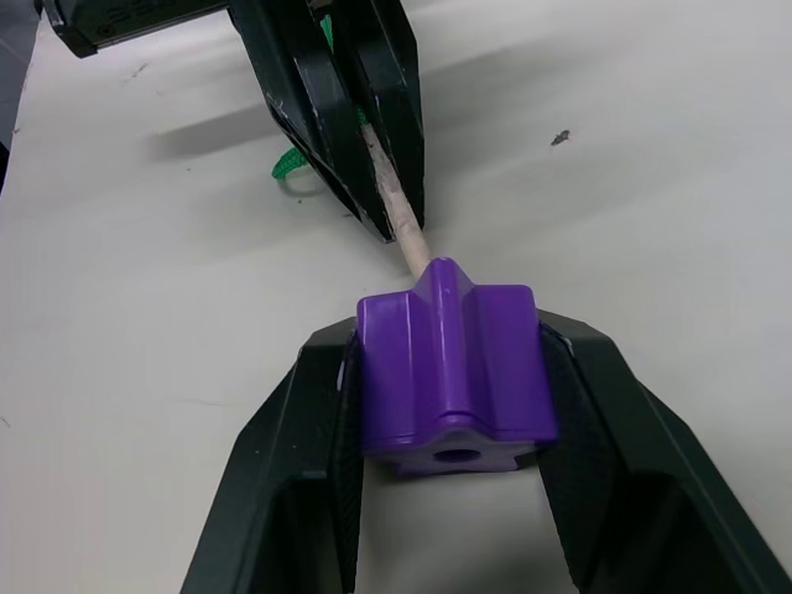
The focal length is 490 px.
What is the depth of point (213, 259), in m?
0.125
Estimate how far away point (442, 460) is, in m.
0.080
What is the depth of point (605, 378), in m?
0.068
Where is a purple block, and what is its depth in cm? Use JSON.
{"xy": [454, 380], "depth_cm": 6.9}
